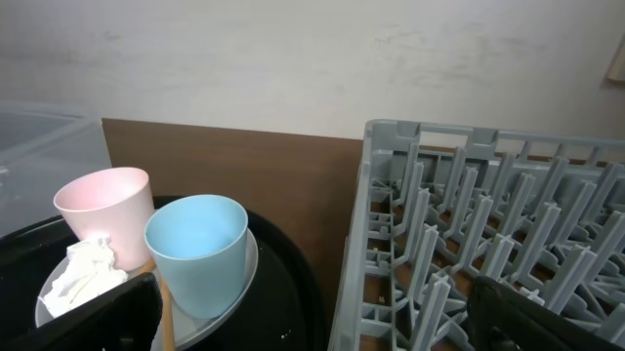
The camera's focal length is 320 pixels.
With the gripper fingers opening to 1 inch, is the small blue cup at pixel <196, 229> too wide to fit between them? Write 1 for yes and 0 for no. 1
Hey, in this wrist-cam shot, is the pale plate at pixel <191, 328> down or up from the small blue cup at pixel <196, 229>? down
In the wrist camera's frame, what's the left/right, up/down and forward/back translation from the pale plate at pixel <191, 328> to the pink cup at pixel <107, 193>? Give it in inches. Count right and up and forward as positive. -4.2, 4.2, 2.2
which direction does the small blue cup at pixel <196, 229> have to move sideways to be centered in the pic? right
